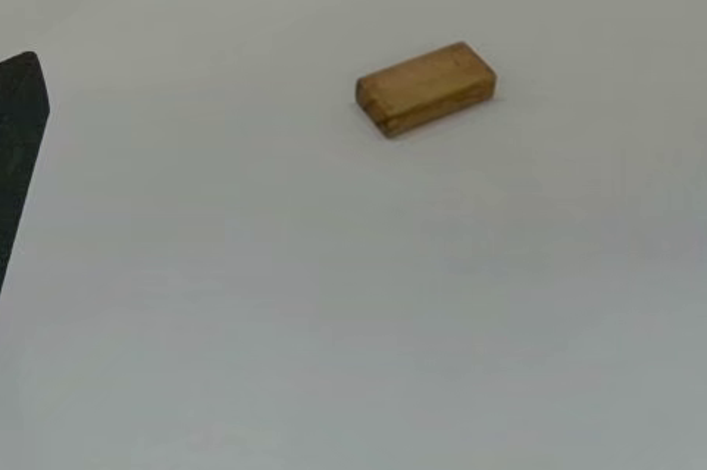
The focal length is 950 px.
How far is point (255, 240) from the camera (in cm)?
39.4
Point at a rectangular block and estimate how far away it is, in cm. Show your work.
Pixel: (432, 85)
Edge pixels: (364, 112), (486, 63)
Apparent size = √((486 − 364)² + (112 − 63)²) = 131 px
Physical size ≈ 6.4 cm
Distance = focal length × physical size ÷ apparent size = 950 × 6.4 ÷ 131 = 46.4 cm
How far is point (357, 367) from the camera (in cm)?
34.8
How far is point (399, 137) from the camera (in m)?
0.44
